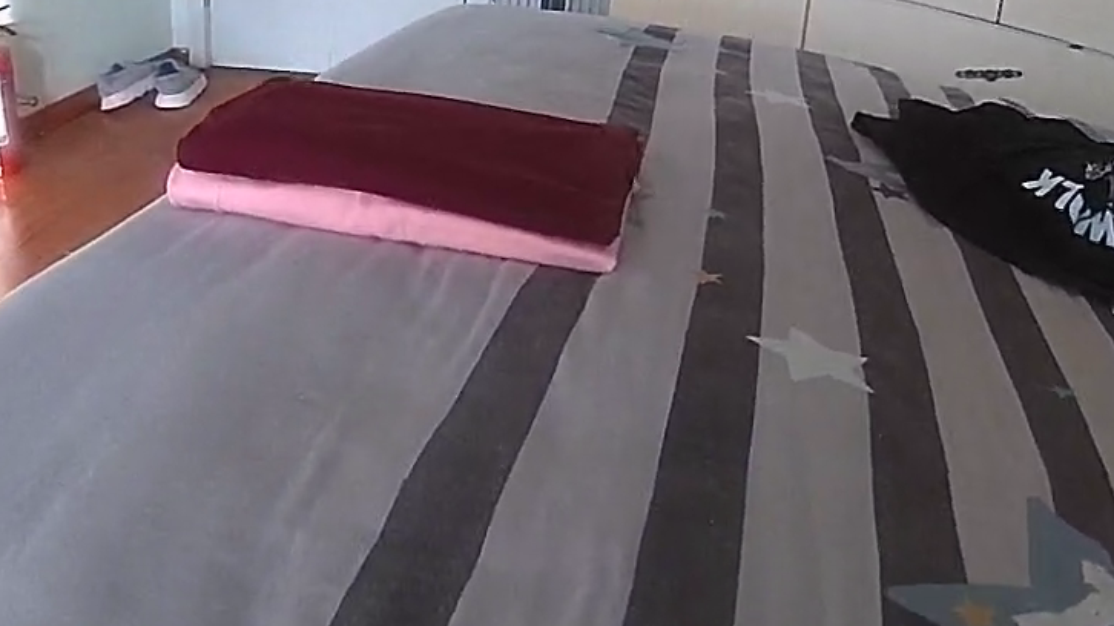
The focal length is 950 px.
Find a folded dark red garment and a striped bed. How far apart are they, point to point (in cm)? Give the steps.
Folded dark red garment: at (411, 149), depth ~ 63.2 cm
Striped bed: at (335, 479), depth ~ 41.8 cm
Gap in the image plane ~ 20.3 cm
Depth gap = 63.2 - 41.8 = 21.4 cm
Straight-line distance = sqrt(gap in the image plane**2 + depth gap**2) = sqrt(20.3**2 + 21.4**2) = 29.5 cm
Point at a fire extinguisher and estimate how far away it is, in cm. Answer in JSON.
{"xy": [0, 88], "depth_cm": 184.1}
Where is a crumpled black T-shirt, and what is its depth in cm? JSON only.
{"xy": [1102, 218], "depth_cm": 65.4}
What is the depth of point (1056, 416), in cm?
48.3
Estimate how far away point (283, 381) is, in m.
0.48
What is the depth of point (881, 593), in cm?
36.5
